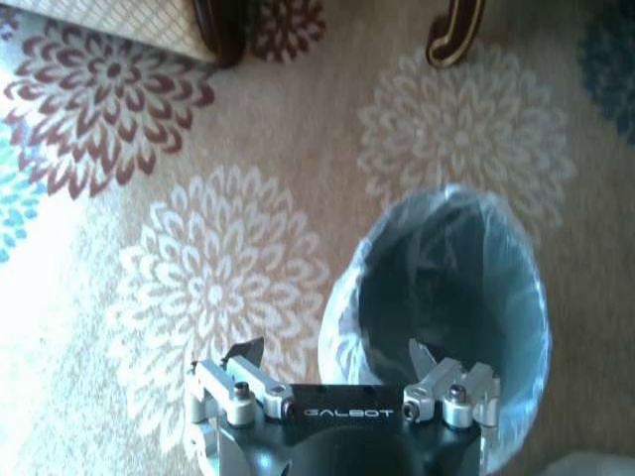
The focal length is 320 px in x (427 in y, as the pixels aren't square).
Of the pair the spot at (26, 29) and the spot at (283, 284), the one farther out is the spot at (26, 29).
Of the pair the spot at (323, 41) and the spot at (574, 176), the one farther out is the spot at (323, 41).
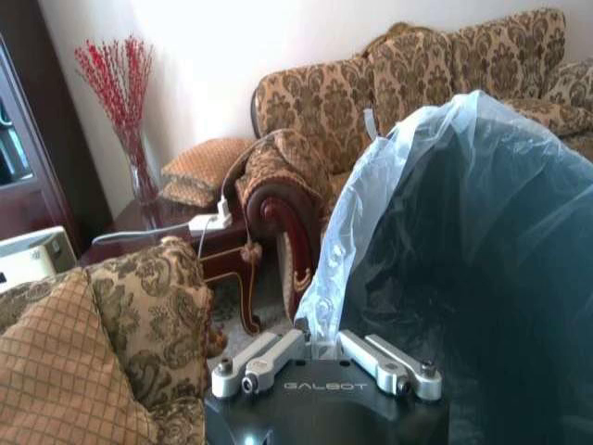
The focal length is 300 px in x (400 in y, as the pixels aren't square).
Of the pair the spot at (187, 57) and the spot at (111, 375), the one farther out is the spot at (187, 57).
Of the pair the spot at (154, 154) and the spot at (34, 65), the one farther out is the spot at (154, 154).
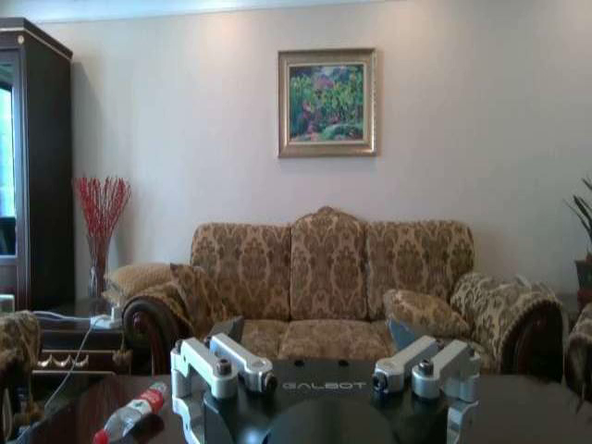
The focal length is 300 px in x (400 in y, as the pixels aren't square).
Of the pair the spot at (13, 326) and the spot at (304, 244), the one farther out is the spot at (304, 244).
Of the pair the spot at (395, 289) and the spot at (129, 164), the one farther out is the spot at (129, 164).
